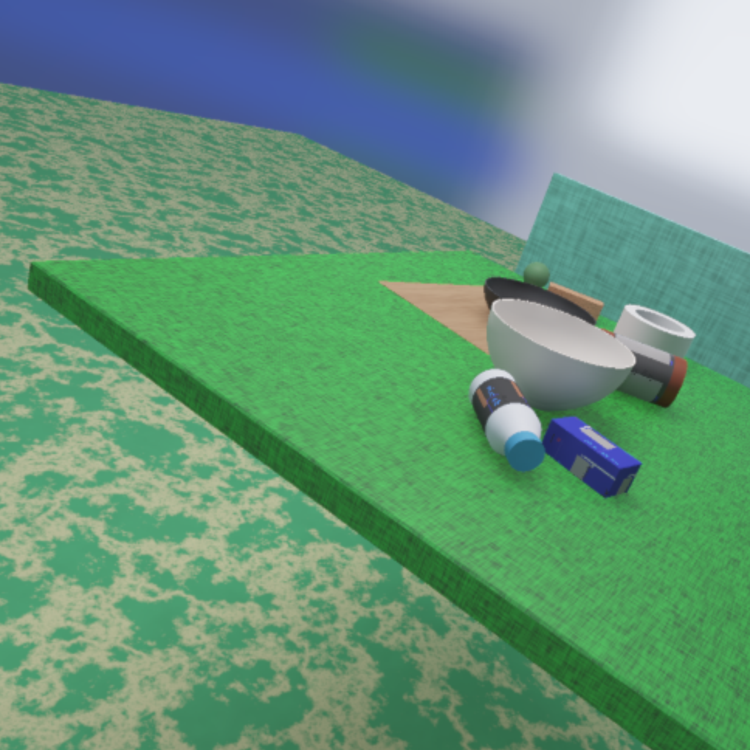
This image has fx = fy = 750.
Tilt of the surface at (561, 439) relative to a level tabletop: 89 degrees
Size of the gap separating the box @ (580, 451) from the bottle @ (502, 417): 1.8 cm
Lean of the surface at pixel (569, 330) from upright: 9 degrees
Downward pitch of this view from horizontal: 23 degrees
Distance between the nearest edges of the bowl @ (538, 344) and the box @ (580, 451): 2.9 cm
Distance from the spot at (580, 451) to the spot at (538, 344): 10.7 cm
